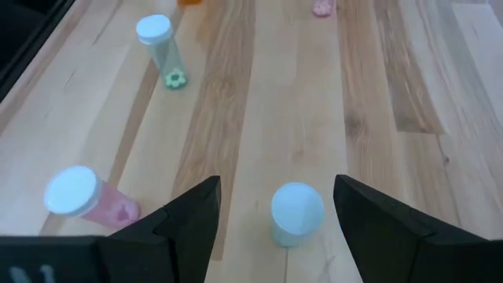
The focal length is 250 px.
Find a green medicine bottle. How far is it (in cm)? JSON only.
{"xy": [154, 30], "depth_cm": 19.1}
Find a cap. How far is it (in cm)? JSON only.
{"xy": [72, 195], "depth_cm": 13.0}
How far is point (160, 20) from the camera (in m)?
0.195
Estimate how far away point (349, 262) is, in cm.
16.8
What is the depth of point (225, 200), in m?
0.190
